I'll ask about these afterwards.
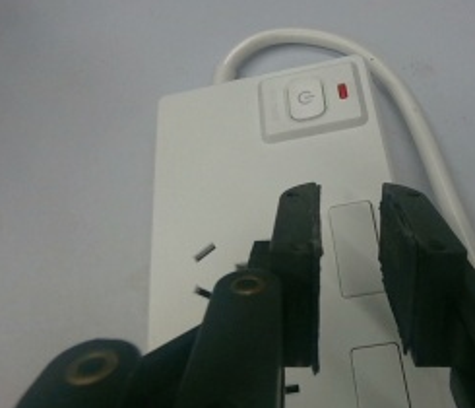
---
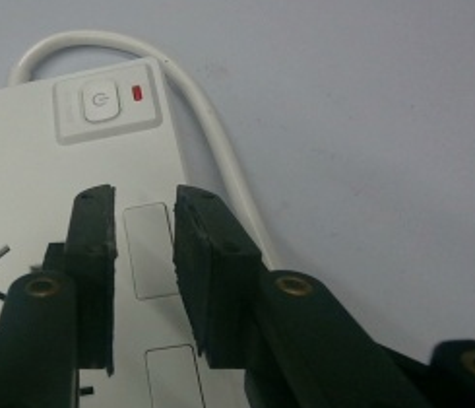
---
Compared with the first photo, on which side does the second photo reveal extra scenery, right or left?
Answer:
right
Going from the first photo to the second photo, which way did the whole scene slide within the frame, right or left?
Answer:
left
